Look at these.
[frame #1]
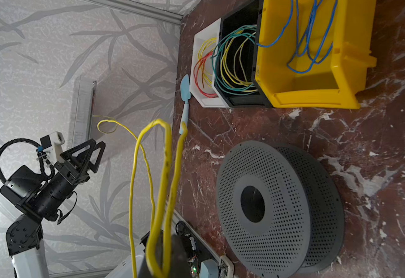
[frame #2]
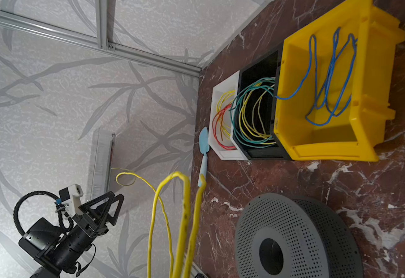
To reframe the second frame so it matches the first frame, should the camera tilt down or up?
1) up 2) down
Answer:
2
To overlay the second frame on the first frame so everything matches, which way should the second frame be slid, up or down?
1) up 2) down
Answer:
1
